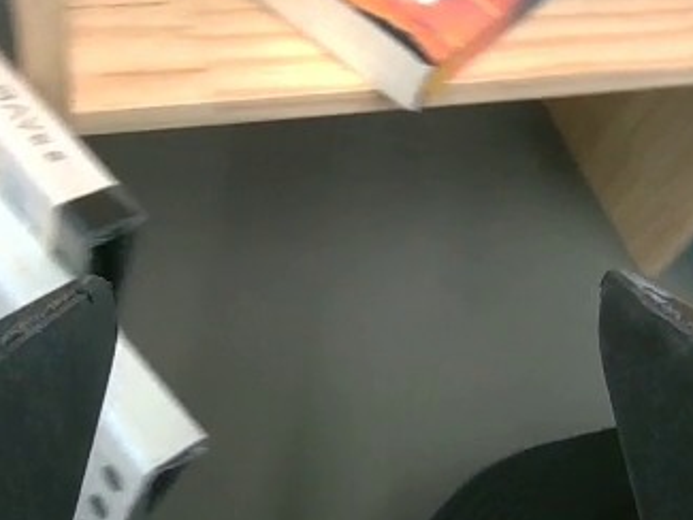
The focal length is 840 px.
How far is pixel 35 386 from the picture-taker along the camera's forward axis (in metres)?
0.115

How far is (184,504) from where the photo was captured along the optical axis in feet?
1.434

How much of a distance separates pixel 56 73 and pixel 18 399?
19.0 cm

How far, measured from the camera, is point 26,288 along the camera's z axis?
9.46 inches

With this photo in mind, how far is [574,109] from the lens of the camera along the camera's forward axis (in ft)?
2.057

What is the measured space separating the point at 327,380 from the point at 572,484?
6.99 inches

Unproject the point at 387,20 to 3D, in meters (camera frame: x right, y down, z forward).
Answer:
(0.015, -0.091, 0.308)

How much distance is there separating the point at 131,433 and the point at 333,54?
6.74 inches

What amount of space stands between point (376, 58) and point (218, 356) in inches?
9.15

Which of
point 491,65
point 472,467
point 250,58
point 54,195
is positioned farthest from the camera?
point 472,467

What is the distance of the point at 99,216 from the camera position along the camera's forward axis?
0.801 feet

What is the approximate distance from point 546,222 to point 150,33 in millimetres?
358

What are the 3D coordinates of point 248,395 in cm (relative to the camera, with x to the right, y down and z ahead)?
(-5.5, 7.5, 47.6)

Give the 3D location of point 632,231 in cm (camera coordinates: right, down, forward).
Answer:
(20.2, -2.1, 58.7)

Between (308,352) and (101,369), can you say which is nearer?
(101,369)

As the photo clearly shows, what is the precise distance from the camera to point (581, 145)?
24.60 inches

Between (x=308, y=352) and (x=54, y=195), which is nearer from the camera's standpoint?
(x=54, y=195)

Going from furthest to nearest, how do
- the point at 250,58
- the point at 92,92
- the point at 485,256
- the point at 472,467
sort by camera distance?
the point at 485,256, the point at 472,467, the point at 250,58, the point at 92,92

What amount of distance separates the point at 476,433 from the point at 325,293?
4.85 inches

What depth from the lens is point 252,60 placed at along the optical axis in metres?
0.320

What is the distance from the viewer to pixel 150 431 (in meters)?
0.227

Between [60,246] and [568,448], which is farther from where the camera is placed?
[568,448]

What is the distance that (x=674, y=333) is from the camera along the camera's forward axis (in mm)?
114
